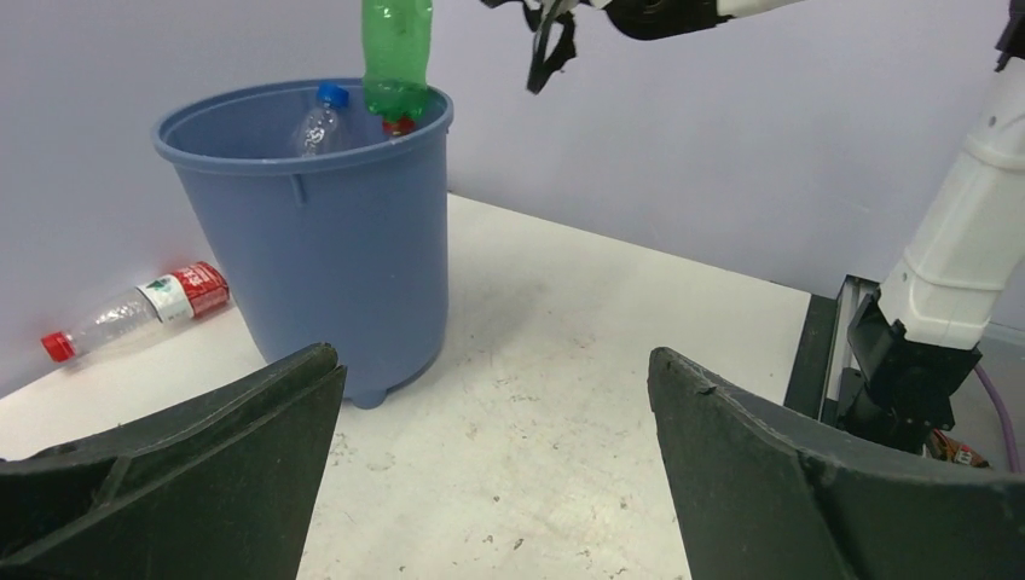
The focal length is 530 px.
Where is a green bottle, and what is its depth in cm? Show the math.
Position in the image: (389, 33)
Opposite edges: (365, 63), (427, 63)
Size in the image = 427 - 365 = 62 px
True size ~ 5.3 cm
Distance = focal length * true size / size in the image = 530 * 5.3 / 62 = 45.3 cm
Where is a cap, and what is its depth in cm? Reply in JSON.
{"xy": [333, 96], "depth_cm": 53.2}
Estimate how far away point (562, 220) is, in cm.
92.0
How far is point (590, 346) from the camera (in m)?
0.614
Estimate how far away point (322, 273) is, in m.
0.418
